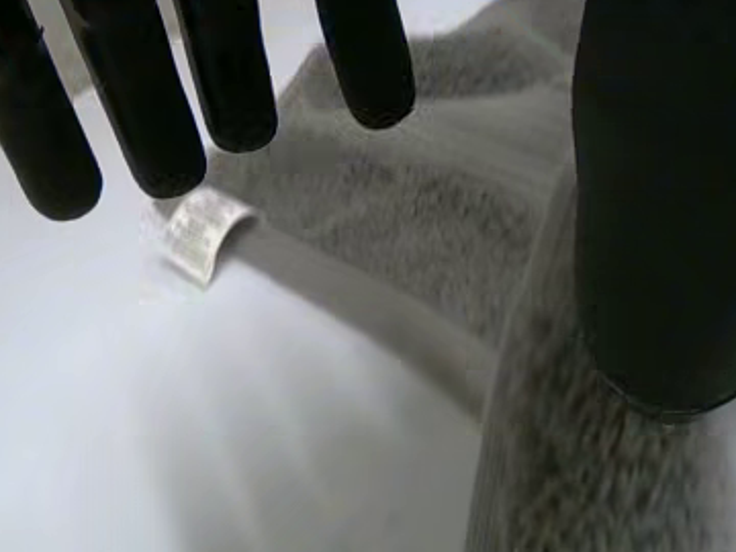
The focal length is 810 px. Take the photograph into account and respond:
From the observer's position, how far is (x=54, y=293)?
432 millimetres

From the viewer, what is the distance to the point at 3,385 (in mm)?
383

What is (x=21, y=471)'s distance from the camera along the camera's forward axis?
1.093ft

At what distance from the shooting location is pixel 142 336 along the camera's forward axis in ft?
1.21

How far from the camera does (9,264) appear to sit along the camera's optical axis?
486 millimetres

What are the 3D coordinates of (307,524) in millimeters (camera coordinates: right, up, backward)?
(-20, -82, -263)

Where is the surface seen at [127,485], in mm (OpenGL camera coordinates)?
(-93, -81, -305)

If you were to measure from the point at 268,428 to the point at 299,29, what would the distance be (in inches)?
14.67

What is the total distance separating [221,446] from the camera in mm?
301

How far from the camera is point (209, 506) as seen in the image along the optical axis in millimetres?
283

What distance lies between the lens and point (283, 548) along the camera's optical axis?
0.852 ft

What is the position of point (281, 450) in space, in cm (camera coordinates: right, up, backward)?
(-3.2, -6.3, -29.0)

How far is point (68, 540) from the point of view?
0.29m
